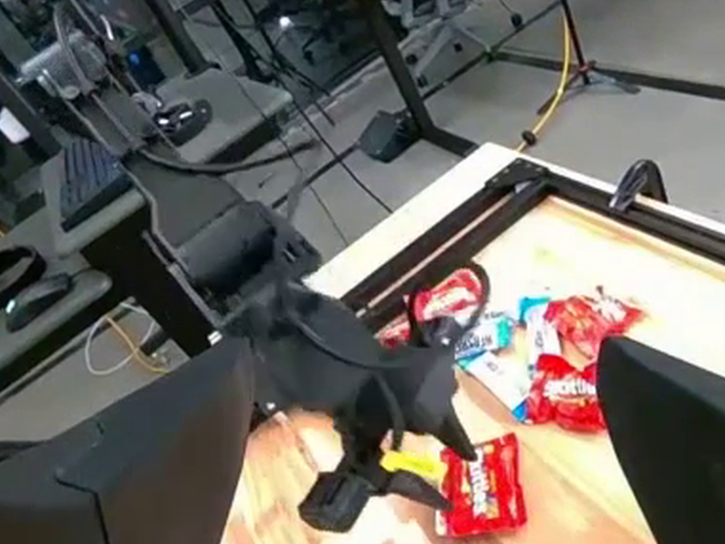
(1) What's the camera depth reading for pixel x=366, y=153? Use a full sentence.
Solution: Pixel x=366, y=153 lies at roughly 2.97m from the camera.
(2) What is the Euclidean distance between pixel x=408, y=175 and pixel x=366, y=153? Tell me briefly.
Solution: Straight-line distance, pixel x=408, y=175 to pixel x=366, y=153: 0.40m.
(3) Pixel x=577, y=52 is how far from the camera? Use a full sentence.
Solution: Relative to the camera, pixel x=577, y=52 sits at a depth of 2.57m.
